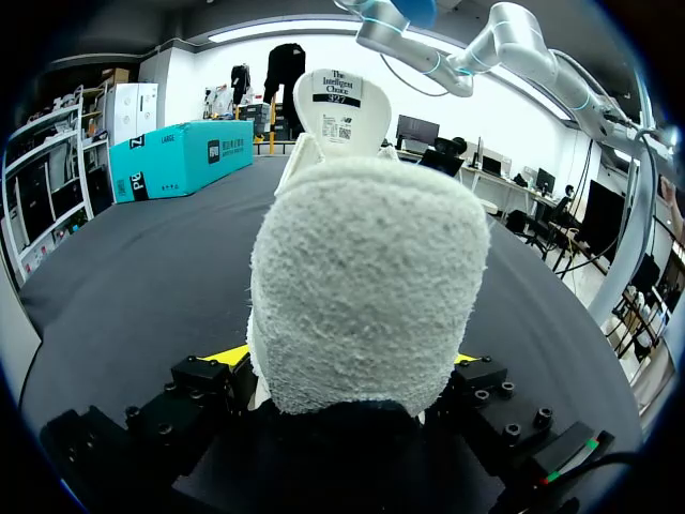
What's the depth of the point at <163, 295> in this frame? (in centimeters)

15.1 cm from the camera.

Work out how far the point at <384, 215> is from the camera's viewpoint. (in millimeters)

About 43 mm from the camera.

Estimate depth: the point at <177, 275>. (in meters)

It's roughly 0.175 m from the lens.

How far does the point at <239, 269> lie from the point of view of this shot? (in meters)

It's about 0.194 m away.

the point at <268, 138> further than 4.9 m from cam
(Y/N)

N

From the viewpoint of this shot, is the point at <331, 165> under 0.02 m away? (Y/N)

N

